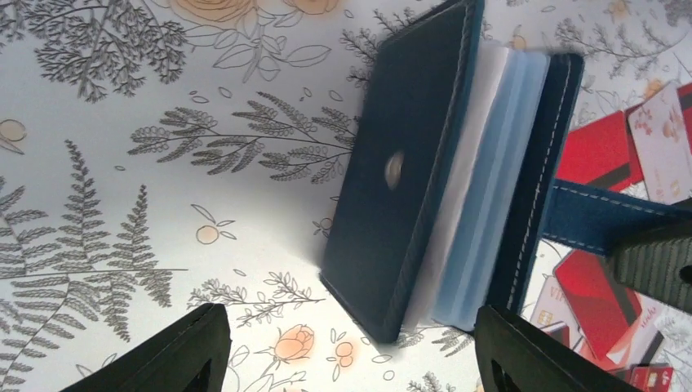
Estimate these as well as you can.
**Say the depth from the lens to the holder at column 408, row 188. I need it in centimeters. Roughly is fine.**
Estimated at 11 cm.

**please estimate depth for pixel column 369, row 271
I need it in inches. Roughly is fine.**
5 in or so.

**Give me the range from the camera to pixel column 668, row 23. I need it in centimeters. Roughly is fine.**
The depth is 24 cm.

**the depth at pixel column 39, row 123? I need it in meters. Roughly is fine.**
0.12 m from the camera.

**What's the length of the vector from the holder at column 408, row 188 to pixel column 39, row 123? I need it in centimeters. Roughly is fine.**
Roughly 13 cm.

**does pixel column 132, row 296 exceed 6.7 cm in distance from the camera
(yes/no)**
yes

